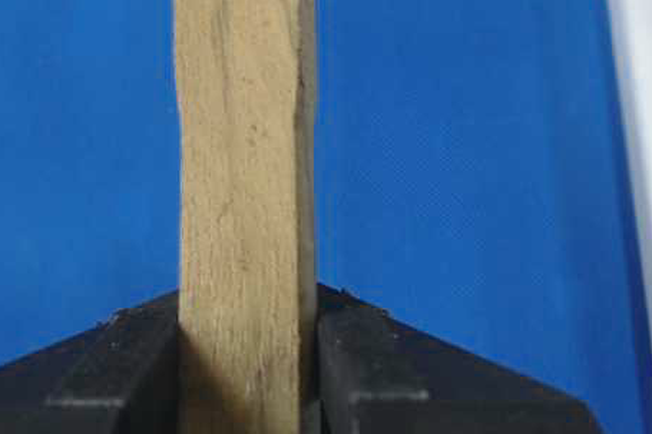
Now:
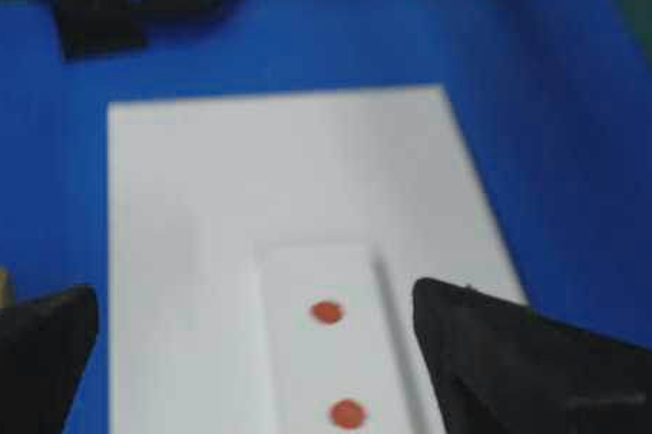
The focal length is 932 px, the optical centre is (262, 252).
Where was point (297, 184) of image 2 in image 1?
out of view
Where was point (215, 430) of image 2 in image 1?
out of view
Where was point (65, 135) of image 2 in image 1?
out of view
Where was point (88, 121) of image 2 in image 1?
out of view
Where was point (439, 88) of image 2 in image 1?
out of view
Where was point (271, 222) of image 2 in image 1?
out of view
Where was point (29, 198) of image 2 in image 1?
out of view
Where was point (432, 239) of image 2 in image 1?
out of view
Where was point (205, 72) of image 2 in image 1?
out of view
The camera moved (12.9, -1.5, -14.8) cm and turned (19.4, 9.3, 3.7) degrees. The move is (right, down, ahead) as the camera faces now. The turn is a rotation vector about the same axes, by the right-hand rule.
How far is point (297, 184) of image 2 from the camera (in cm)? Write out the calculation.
Match in image 1: out of view, so can't triangulate
Depth by eye ≈ 54.7 cm
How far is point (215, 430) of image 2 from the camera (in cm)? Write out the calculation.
Match in image 1: out of view, so can't triangulate
Depth by eye ≈ 43.5 cm
